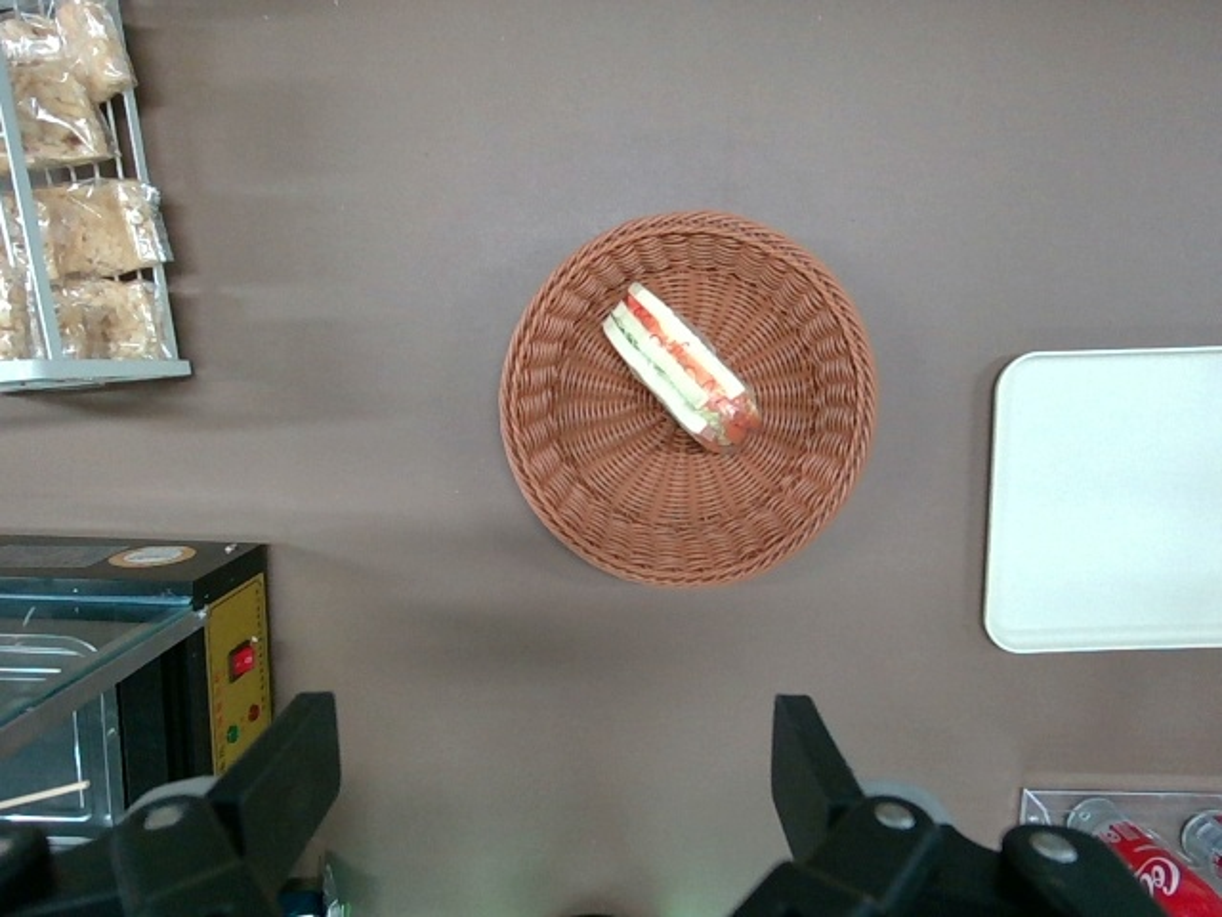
how wide is the sandwich, more than 0.085 m? Write 1 for yes and 0 for no.

0

Compare the tray with the sandwich: which one is closer to the camera?

sandwich

